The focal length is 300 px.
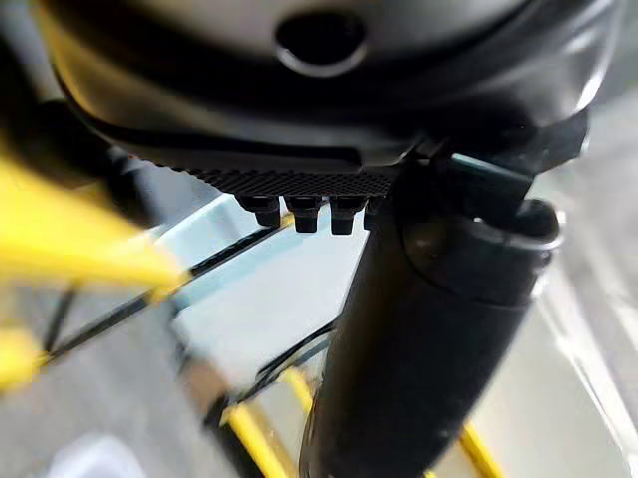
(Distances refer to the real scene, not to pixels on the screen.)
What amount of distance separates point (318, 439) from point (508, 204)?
89 mm

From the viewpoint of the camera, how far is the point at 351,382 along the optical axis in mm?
82

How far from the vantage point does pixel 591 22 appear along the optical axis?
4.4cm

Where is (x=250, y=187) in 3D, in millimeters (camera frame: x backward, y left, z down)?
(-84, 22, -19)

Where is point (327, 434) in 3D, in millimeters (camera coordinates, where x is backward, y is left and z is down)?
(-93, 1, 55)

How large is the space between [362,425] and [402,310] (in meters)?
0.039

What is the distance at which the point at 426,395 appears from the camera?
7.6 cm

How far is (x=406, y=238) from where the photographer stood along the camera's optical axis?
6.4 centimetres

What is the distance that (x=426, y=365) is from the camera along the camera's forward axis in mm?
72

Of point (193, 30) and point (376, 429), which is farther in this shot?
point (376, 429)

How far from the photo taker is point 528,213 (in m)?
0.062

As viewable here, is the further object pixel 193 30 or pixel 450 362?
pixel 450 362

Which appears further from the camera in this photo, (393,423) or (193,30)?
(393,423)

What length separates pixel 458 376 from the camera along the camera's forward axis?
0.236 ft

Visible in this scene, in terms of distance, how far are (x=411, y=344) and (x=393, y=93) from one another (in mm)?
54

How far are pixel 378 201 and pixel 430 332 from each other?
59 millimetres

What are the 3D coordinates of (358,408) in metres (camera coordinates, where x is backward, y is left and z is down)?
(-0.083, -0.008, 0.042)

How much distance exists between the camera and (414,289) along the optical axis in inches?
2.60

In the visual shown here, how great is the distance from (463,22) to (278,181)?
5.0cm

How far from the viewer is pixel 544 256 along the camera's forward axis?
2.38 inches

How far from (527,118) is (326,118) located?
0.127 feet
